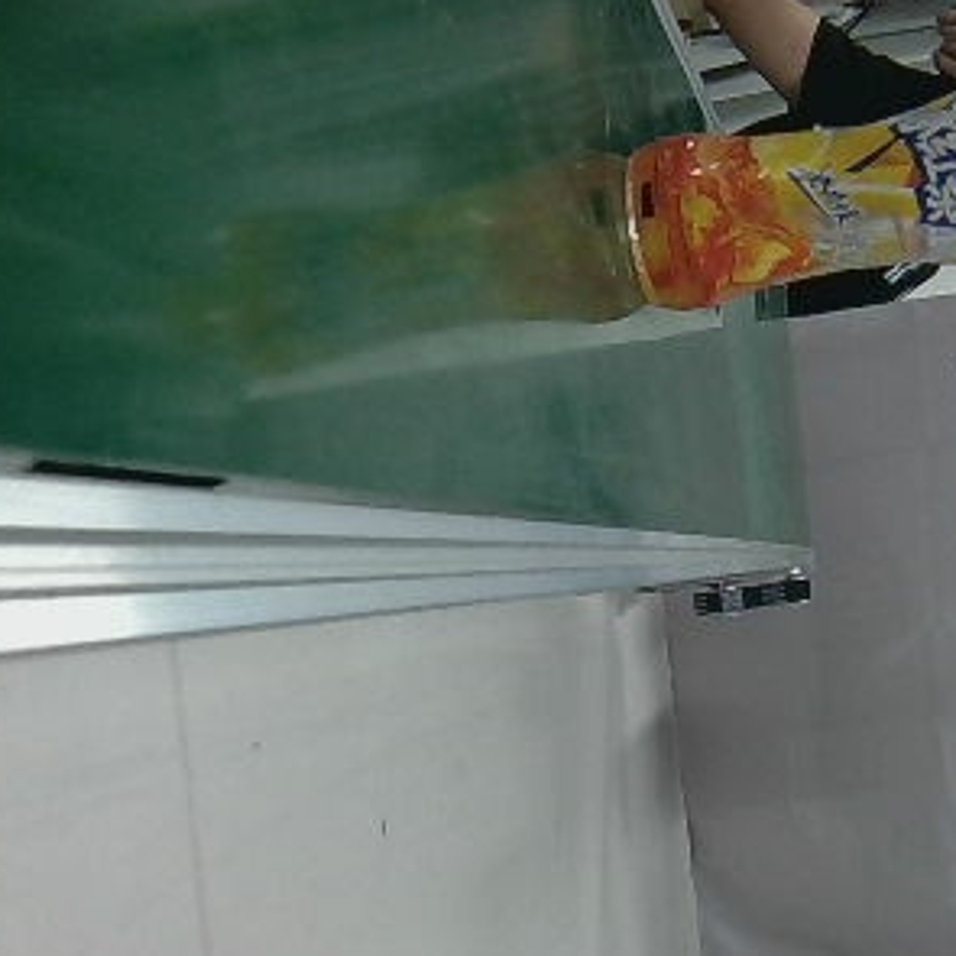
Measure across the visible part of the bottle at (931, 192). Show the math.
Actual span ≈ 5.8 cm
Opposite edges: (918, 109), (943, 260)
Span in the image = √((943 − 918)² + (260 − 109)²) = 153 px
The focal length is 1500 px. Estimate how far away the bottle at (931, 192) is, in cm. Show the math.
Depth = focal length × actual span / span in the image = 1500 × 5.8 / 153 = 56.9 cm
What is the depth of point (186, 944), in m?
0.583
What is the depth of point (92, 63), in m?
0.173
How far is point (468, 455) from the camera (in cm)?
31.8
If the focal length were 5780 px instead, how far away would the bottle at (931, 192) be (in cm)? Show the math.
Depth = focal length × actual span / span in the image = 5780 × 5.8 / 153 = 219.1 cm
